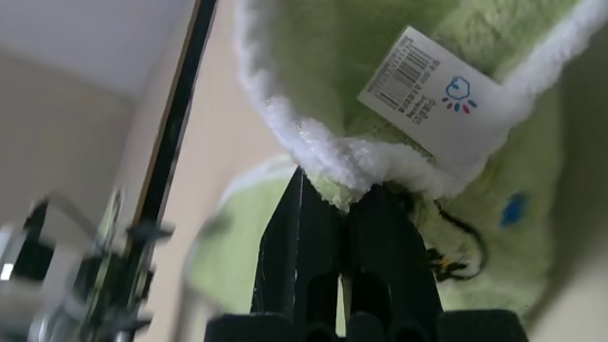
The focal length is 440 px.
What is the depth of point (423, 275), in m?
0.080
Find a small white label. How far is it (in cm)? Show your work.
Position in the image: (423, 89)
Edges: (382, 64), (495, 144)
Apparent size = √((495 − 382)² + (144 − 64)²) = 138 px
Real size ≈ 3.7 cm
Depth = focal length × real size ÷ apparent size = 440 × 3.7 ÷ 138 = 11.8 cm
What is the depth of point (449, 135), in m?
0.118
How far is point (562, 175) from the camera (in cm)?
14.8
